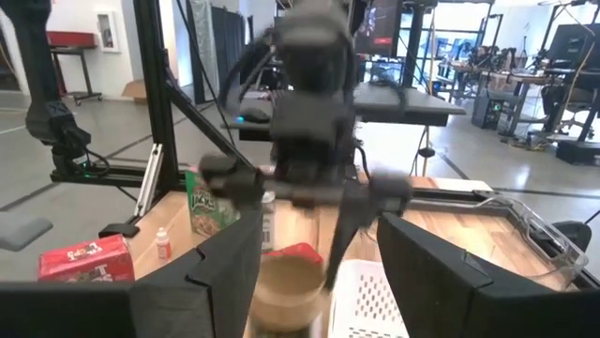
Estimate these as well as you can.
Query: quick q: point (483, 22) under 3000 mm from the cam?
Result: no
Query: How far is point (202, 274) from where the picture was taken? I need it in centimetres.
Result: The depth is 6.2 cm.
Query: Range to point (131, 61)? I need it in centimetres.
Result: Point (131, 61) sits about 498.2 cm away.
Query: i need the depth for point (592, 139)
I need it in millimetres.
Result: Roughly 3599 mm from the viewpoint.
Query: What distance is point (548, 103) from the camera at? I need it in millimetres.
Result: 3752 mm.
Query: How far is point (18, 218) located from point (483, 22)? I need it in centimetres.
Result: Around 558.5 cm.
